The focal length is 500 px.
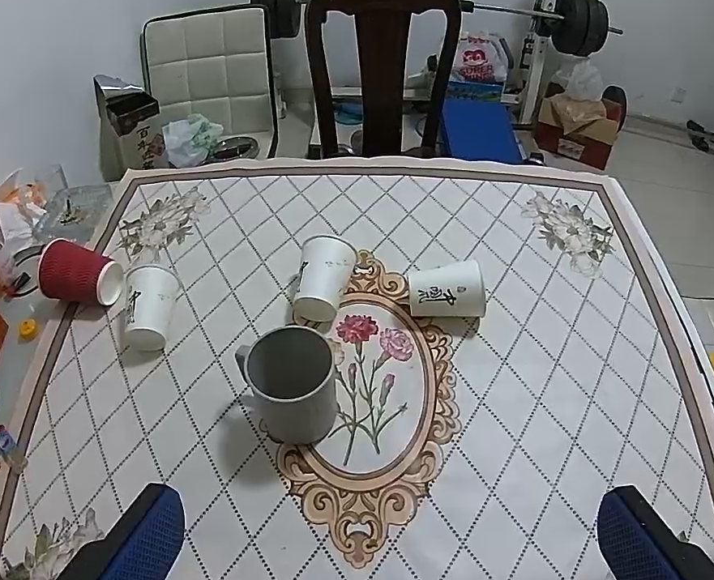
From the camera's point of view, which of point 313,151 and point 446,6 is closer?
point 446,6

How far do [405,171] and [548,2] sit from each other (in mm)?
1649

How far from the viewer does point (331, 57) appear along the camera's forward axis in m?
2.31

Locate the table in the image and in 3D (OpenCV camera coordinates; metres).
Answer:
(555, 444), at (0.211, 0.161, 0.483)

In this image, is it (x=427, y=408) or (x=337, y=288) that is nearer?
(x=427, y=408)

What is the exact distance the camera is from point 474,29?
7.088 feet

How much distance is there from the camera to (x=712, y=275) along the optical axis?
66.25 inches

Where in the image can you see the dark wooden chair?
(382, 64)

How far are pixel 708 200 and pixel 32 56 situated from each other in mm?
2754

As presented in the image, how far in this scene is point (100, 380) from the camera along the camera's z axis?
0.55 m

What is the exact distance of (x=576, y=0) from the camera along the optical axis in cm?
170.3

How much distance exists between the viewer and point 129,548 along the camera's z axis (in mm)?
83

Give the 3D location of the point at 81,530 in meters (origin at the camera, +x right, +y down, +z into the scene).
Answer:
(-0.294, 0.239, 0.420)

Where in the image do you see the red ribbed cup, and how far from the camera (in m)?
(79, 275), 0.585 m

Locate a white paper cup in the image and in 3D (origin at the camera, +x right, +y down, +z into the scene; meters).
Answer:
[445, 288], at (0.100, -0.002, 0.563)

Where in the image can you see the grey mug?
[292, 391]

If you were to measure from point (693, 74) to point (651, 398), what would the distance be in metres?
2.66

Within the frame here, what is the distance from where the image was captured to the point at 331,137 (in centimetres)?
141.4

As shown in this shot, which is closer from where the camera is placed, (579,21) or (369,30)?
(369,30)

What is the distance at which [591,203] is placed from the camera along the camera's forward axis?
773 mm

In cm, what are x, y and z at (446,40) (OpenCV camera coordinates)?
(23.4, -69.4, 124.4)

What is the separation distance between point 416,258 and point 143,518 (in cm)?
60.4
